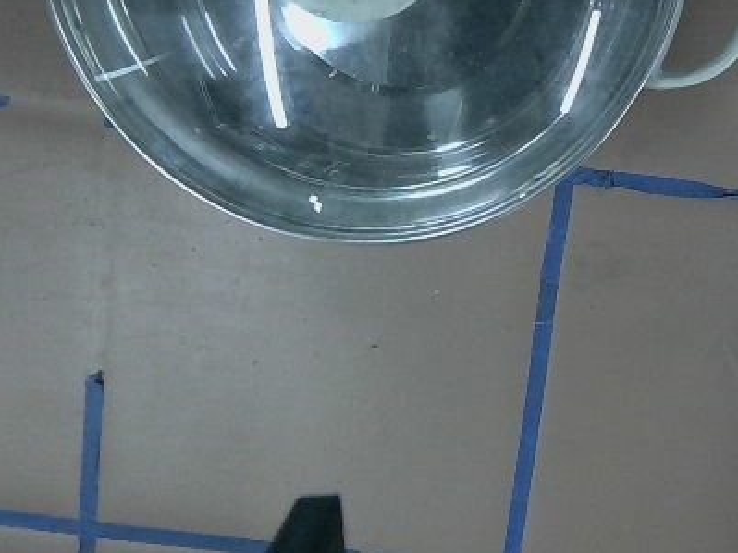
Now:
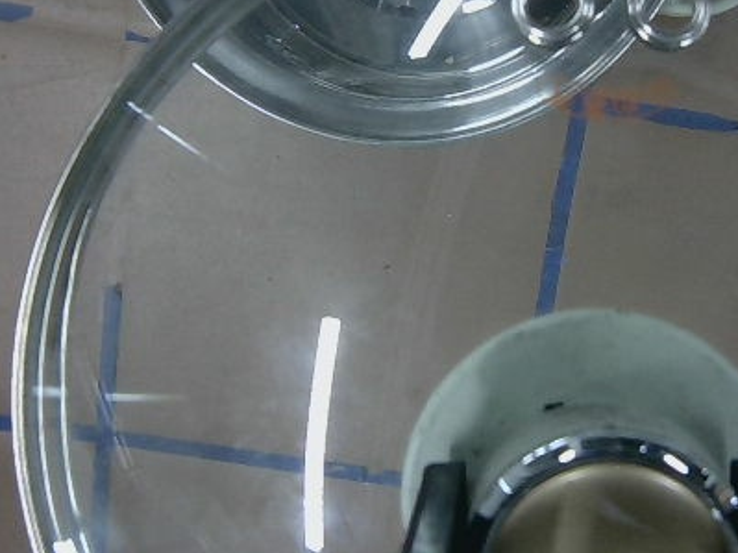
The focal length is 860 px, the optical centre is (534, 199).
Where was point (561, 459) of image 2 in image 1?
out of view
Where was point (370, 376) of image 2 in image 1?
[360, 460]
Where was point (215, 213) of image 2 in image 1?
[197, 298]
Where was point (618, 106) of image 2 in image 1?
[604, 177]
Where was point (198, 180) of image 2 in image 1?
[180, 265]
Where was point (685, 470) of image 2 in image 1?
moved
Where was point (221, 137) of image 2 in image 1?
[201, 221]
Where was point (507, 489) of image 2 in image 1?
out of view
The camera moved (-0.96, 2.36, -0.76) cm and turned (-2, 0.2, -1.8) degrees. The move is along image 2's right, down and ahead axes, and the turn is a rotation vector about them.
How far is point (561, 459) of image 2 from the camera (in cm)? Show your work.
Same point in image 1: out of view, so can't triangulate
Depth by eye ≈ 13.2 cm
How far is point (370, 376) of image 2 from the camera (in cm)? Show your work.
Same point in image 1: (360, 460)
Lens distortion: small
With the camera's turn undone = (360, 460) rotated by (2, -0.2, 1.8) degrees = (351, 422)
Parallax in y = 422 - 376 = 46 px
Pixels from centre = 422 - 199 = 223 px
Depth = (focal length * move down - pixels from centre * move ahead) / parallax = (860 * 2.36 - 223 * (-0.76)) / 46 = (2029.6 - (-169.48)) / 46 = 2199.08 / 46 = 47.8 cm
